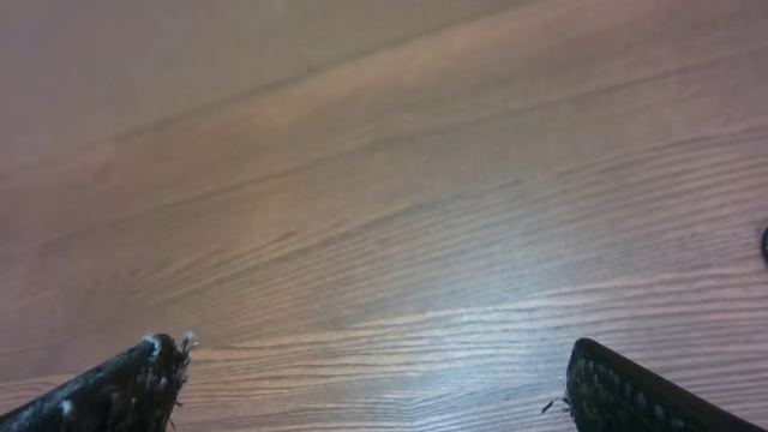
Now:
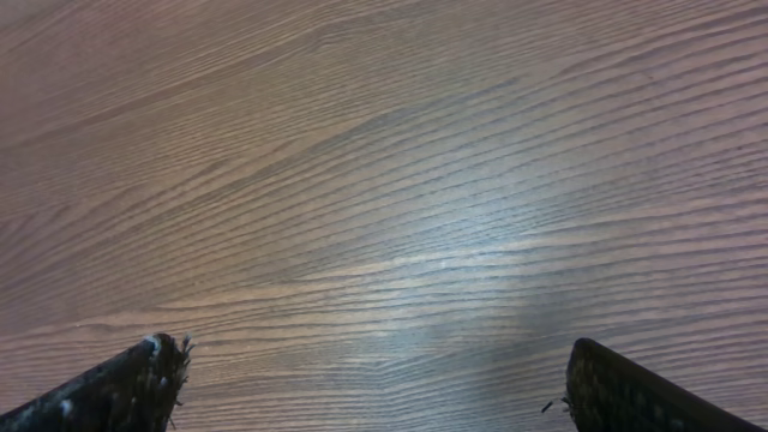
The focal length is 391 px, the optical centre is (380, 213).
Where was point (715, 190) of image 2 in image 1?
[677, 266]
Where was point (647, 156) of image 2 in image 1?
[623, 239]
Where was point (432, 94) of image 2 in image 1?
[458, 189]
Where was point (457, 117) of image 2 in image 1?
[477, 206]
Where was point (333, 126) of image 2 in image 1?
[381, 209]
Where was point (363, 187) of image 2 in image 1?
[403, 256]
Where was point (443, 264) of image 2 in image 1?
[464, 318]
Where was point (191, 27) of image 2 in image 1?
[279, 134]
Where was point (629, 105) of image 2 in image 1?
[607, 201]
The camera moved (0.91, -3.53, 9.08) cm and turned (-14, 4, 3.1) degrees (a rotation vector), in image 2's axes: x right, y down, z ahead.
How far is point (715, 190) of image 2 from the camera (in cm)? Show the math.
Same point in image 1: (677, 266)
Lens distortion: small
Without the rotation = (677, 266) rotated by (14, -4, -3.1) degrees = (636, 155)
Shift in x = 636 - 715 = -79 px
Pixels from centre = 636 - 380 = 256 px
Depth = (focal length * move right - pixels from centre * move ahead) / shift = (391 * 0.91 - 256 * 9.08) / (-79) = (355.81 - 2324.48) / (-79) = -1968.67 / (-79) = 24.9 cm
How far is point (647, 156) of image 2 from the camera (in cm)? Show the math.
Same point in image 1: (623, 239)
Lens distortion: small
Without the rotation = (623, 239) rotated by (14, -4, -3.1) degrees = (589, 131)
Shift in x = 589 - 647 = -58 px
Pixels from centre = 589 - 380 = 209 px
Depth = (focal length * move right - pixels from centre * move ahead) / shift = (391 * 0.91 - 209 * 9.08) / (-58) = (355.81 - 1897.72) / (-58) = -1541.91 / (-58) = 26.6 cm
